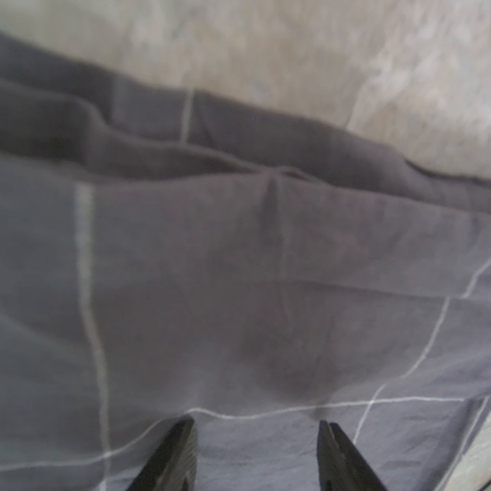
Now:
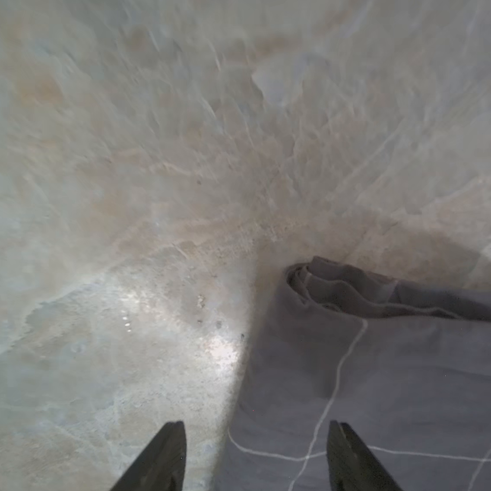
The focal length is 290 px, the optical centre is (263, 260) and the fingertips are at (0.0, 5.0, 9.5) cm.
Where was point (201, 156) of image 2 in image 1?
out of view
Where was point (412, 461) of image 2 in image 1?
[280, 421]
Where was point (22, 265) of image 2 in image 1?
out of view
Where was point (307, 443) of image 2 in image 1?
[95, 436]
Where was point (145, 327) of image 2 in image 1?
out of view
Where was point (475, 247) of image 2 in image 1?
[348, 84]
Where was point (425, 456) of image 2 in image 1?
[297, 411]
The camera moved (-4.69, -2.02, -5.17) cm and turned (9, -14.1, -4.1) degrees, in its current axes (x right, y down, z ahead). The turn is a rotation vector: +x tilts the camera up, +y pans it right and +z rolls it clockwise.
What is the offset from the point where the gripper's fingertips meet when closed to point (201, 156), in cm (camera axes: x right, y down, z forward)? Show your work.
Match in image 1: out of view, so can't triangulate
Depth by eye ≈ 10.1 cm
Right of the camera ≈ -2.2 cm
Down from the camera ≈ -3.4 cm
From the fingertips = (right, down, depth) - fingertips = (-2.2, -3.4, 10.1) - (0.0, 5.0, 9.5) = (-2.2, -8.4, 0.6) cm
Is that point where the fingertips would close? no
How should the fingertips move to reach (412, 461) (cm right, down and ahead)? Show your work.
Match in image 1: (280, 421)
Lens distortion: small
Without the rotation = (280, 421) rotated by (-9, 14.1, 4.1) degrees = (345, 500)
Disparity in x = 345 - 412 = -67 px
Pixels from centre = 345 - 263 = 82 px
Depth = (focal length · move right - pixels from centre · move ahead) / disparity = (290 · (-4.69) - 82 · (-5.17)) / (-67) = (-1360.1 - (-423.94)) / (-67) = -936.16 / (-67) = 14.0 cm
Right of the camera ≈ 7.2 cm
Down from the camera ≈ 9.1 cm
From the fingertips = (right, down, depth) - fingertips = (7.2, 9.1, 14.0) - (0.0, 5.0, 9.5) = (7.2, 4.1, 4.5) cm
Is that point where the fingertips would close? no
